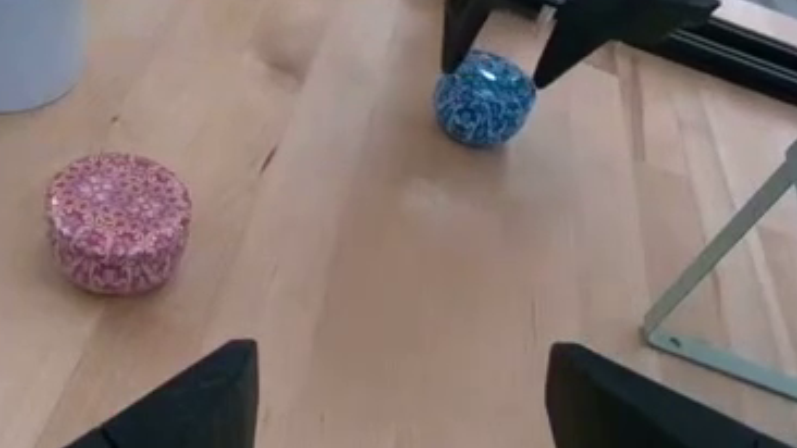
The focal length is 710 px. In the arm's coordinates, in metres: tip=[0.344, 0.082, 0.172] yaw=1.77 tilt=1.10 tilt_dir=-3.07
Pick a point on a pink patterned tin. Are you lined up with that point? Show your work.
Pink patterned tin: pixel (118, 198)
Going straight down, the gripper lands: below the image
Offset right in the image ≈ -0.077 m
Offset up in the image ≈ 0.164 m
Image right, in the arm's axes = (cos(yaw), sin(yaw)) = (cos(1.77), sin(1.77)) = (-0.198, 0.980)
Image up, in the arm's axes = (-sin(yaw), cos(yaw)) = (-0.980, -0.198)
Move = offset right × image right + offset up × image up = -0.077 × (-0.198, 0.980) + 0.164 × (-0.980, -0.198) = (-0.145, -0.108) m
Goal = tip + move = (0.344, 0.082) + (-0.145, -0.108) = (0.199, -0.026) m
Distance to move = √((-0.145)² + (-0.108)²) = 0.181 m
Lined up (within 0.02 m)? 0.181 ≥ 0.02, so no
